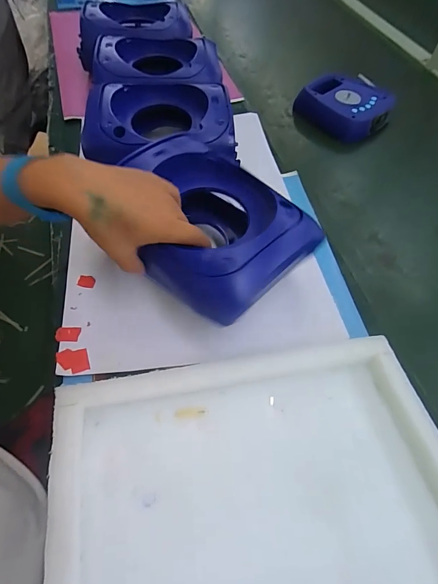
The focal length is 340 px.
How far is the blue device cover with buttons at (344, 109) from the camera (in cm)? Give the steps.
Endpoints: (304, 86), (385, 126)
True size ≈ 18.8 cm
Apparent size = √((385 − 304)² + (126 − 86)²) = 90 px
Depth = focal length × true size / apparent size = 340 × 18.8 / 90 = 71.0 cm
